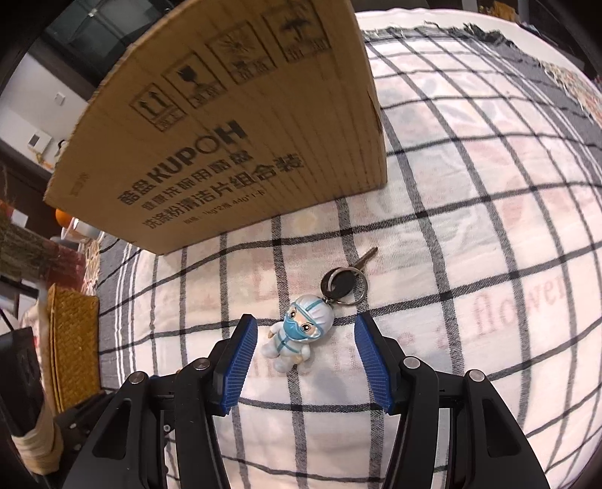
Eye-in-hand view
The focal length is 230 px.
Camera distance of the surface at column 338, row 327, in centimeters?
14 centimeters or so.
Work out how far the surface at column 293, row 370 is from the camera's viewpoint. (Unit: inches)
Estimated at 5 inches.
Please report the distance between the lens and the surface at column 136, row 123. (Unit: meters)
It's roughly 0.07 meters from the lens.
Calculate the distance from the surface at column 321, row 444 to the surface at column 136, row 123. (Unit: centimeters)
The distance is about 21 centimeters.
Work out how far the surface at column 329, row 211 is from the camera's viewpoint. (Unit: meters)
Close to 0.16 meters.
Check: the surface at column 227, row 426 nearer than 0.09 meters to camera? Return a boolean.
False
